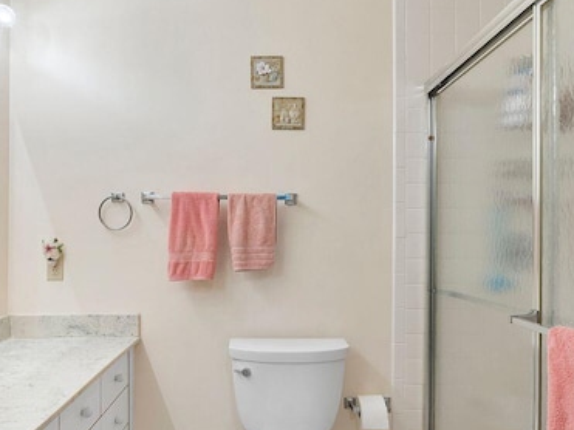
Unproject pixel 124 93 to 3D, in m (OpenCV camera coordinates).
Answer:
(-0.68, -0.50, 1.73)

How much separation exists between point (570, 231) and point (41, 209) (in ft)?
5.94

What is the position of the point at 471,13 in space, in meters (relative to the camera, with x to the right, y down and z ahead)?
(0.77, -0.84, 1.83)

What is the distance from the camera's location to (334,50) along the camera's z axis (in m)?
1.79

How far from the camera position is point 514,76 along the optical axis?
1205 mm

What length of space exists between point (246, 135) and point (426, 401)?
133 centimetres

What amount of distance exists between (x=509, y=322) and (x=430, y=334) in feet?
1.89

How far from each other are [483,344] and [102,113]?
5.45 feet

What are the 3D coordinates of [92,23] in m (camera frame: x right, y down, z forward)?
(-0.81, -0.79, 1.74)

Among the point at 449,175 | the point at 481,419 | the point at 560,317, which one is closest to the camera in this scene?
the point at 560,317

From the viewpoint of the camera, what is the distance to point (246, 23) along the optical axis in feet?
5.83

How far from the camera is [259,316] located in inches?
67.6

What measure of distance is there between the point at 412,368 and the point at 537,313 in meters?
0.82

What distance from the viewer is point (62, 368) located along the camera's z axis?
4.15ft

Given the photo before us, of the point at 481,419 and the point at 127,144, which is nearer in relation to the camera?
the point at 481,419

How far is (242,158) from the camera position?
1.75m

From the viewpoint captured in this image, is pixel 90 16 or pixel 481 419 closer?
pixel 481 419

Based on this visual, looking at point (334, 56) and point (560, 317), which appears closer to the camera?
point (560, 317)

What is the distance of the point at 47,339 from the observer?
1627 millimetres

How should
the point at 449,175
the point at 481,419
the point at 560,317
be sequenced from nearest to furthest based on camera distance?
1. the point at 560,317
2. the point at 481,419
3. the point at 449,175

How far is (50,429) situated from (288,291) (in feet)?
3.19

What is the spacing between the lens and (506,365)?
3.96 ft

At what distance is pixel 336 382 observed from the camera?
1592 millimetres
